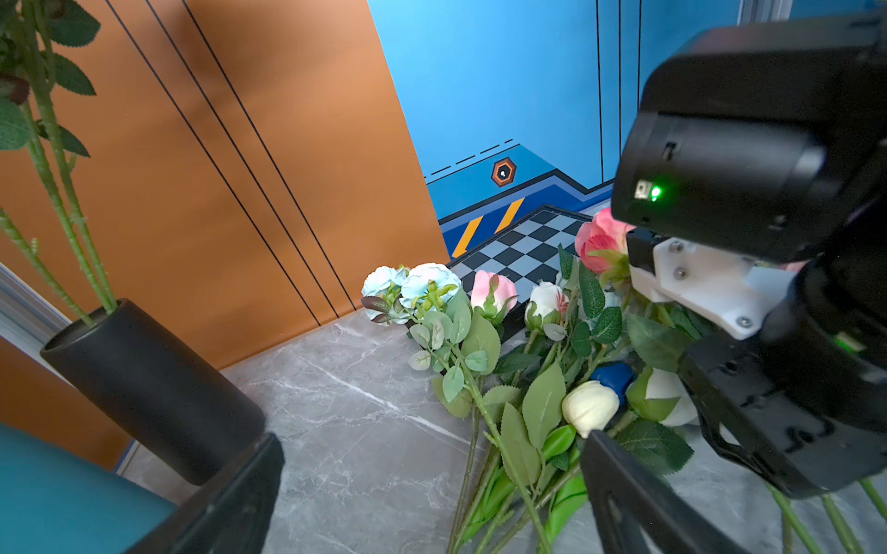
**Question:** To end up at the pink flower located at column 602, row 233, should the black vase be nudged left or right?
**Answer:** right

**Question:** In the image, to move the pink flower to the black vase, is the direction down or up?
**Answer:** down

